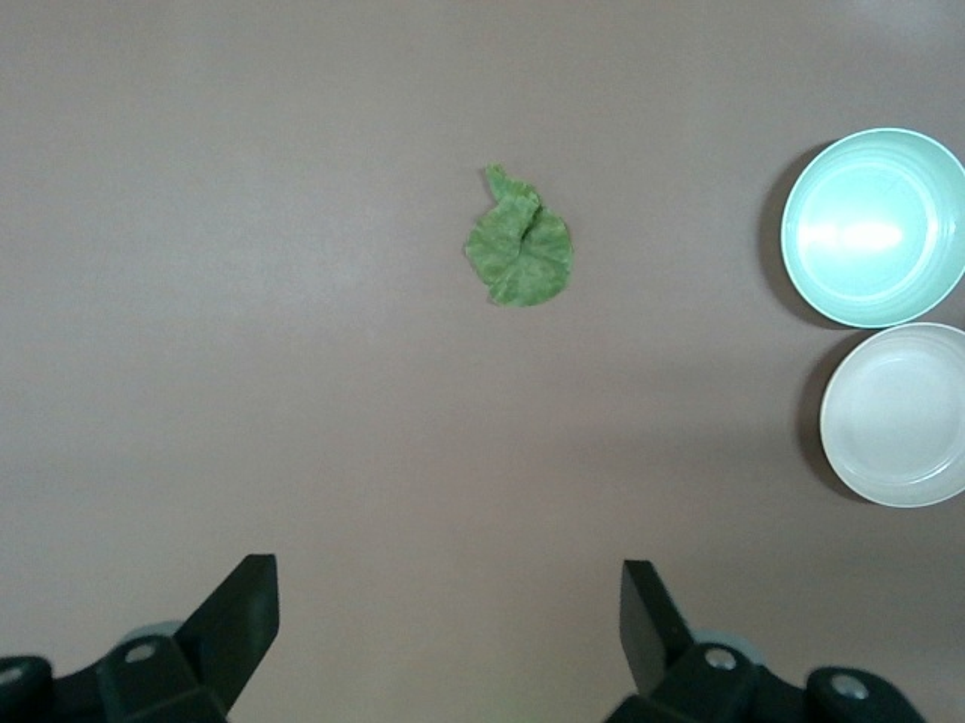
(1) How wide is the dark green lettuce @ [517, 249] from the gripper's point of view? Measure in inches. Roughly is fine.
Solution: about 4 inches
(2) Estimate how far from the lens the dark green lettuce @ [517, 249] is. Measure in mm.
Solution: about 607 millimetres
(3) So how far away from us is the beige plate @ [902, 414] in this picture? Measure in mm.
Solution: about 627 millimetres
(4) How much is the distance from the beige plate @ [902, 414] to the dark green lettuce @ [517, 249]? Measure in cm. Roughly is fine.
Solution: about 45 centimetres
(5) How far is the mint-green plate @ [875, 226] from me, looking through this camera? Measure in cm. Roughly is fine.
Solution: about 61 centimetres
